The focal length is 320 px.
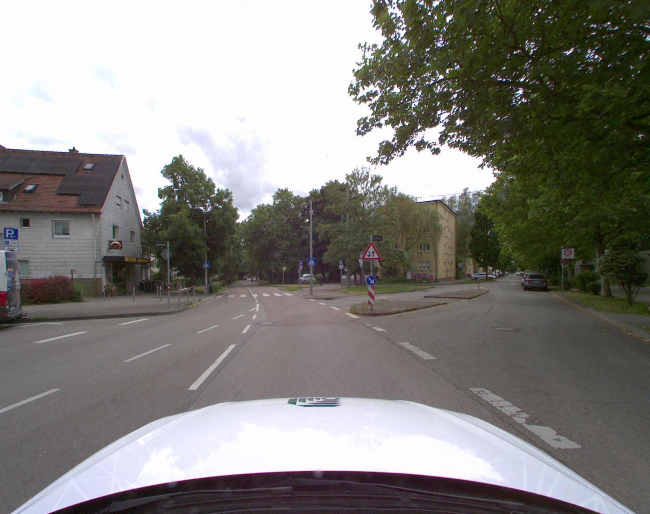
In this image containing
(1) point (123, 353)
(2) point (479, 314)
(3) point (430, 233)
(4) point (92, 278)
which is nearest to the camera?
(1) point (123, 353)

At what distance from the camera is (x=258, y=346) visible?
7098 millimetres

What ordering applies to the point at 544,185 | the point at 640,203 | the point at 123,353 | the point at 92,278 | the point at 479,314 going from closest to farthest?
the point at 123,353, the point at 544,185, the point at 479,314, the point at 640,203, the point at 92,278

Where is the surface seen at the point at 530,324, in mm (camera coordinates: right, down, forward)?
(6166, 2027, 9918)

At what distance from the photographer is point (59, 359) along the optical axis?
6065mm

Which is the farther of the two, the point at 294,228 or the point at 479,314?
the point at 294,228

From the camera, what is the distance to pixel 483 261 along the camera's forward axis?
60936mm

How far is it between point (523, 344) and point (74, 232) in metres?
27.9

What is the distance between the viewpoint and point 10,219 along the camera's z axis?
866 inches

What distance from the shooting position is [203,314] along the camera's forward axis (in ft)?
45.2

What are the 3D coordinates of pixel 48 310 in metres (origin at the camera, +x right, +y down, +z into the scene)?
(-12.47, 2.35, 13.77)

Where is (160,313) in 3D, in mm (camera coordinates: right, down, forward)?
(-7168, 2415, 13474)

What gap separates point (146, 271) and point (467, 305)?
44.8 metres

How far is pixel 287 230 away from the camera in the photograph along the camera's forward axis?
210ft

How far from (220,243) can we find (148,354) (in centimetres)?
2610

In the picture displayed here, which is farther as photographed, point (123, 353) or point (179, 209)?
point (179, 209)

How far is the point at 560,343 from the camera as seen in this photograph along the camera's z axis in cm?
704

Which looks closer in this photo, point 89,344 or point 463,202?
point 89,344

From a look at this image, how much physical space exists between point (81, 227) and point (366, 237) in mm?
22912

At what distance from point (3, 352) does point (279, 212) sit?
2238 inches

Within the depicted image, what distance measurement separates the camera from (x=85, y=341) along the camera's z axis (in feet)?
25.4

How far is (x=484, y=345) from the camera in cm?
688

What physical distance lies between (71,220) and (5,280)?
1650 centimetres
